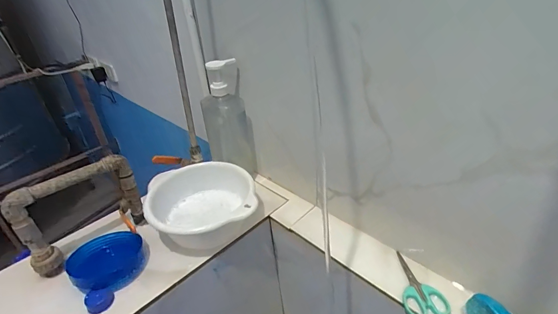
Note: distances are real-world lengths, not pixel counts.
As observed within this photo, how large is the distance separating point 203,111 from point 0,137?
4.248ft

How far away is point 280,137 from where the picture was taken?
75.3 cm

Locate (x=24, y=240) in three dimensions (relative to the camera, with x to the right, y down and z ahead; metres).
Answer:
(-0.421, 0.137, 0.527)

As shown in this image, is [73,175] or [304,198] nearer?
[73,175]

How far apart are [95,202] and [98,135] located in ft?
3.857

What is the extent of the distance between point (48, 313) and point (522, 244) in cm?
74.3

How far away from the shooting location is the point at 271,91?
70.7cm

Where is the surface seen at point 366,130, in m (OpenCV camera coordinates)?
(0.139, -0.042, 0.508)

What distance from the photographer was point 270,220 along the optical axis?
0.665 m

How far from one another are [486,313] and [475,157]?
0.216 meters

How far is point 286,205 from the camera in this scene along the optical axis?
0.691 m

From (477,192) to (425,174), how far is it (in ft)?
0.224

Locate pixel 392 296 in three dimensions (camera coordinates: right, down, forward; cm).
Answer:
(17.7, 21.9, 50.0)

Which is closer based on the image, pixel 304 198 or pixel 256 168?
pixel 304 198

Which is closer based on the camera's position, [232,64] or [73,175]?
[73,175]

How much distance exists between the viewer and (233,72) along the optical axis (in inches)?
25.05

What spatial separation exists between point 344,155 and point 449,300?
0.276 m

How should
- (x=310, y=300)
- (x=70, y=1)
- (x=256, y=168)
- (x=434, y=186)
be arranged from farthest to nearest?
(x=70, y=1)
(x=256, y=168)
(x=310, y=300)
(x=434, y=186)

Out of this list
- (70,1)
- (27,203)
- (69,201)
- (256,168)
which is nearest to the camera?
(27,203)

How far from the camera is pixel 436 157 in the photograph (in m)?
0.443

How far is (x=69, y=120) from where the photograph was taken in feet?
6.264

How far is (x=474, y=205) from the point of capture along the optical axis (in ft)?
1.433

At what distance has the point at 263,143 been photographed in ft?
2.526
